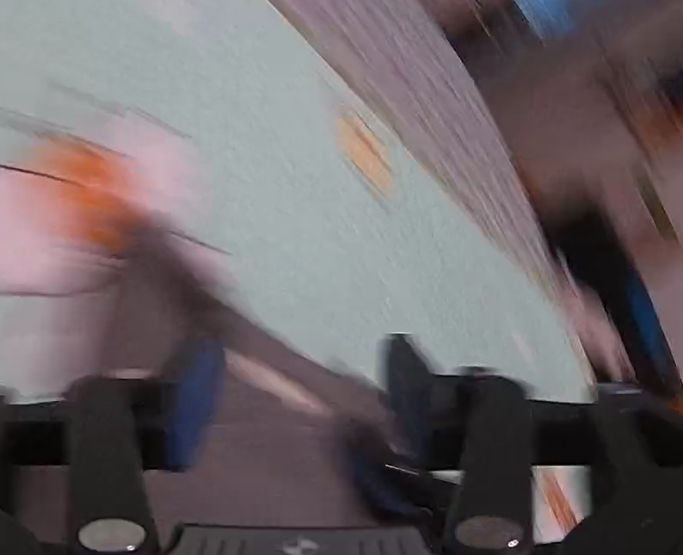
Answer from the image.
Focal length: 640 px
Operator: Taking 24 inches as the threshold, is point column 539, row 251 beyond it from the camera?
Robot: Yes
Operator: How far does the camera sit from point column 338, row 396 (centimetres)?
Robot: Approx. 36.7 centimetres
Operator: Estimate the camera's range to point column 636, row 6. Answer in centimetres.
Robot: Approx. 252.8 centimetres
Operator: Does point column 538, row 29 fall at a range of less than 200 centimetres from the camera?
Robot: No
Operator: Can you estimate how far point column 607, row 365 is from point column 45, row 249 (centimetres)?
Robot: Approx. 159.1 centimetres
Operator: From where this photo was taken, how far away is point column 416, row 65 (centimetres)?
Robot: Approx. 96.7 centimetres
